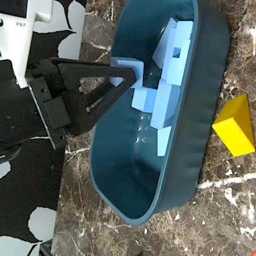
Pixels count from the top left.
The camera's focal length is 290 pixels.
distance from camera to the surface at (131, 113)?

0.435 m, roughly.

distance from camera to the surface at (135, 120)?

0.439 m, roughly.

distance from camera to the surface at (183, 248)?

0.355 m, roughly.

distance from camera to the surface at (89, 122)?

0.325 m, roughly.

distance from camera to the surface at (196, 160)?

0.319 m, roughly.

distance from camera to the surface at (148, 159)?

0.422 m, roughly.

